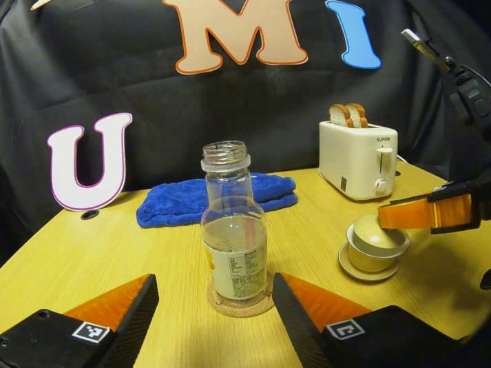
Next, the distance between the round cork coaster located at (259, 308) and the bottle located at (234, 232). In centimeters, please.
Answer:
~11.9 centimeters
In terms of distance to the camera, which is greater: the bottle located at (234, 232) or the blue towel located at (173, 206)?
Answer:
The blue towel is farther.
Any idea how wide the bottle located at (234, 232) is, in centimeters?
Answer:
Approximately 5.1 centimeters.
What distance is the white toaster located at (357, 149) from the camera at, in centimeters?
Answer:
35.2 centimeters from the camera.
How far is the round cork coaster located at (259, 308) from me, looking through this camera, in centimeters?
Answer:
Its depth is about 20.1 centimeters.
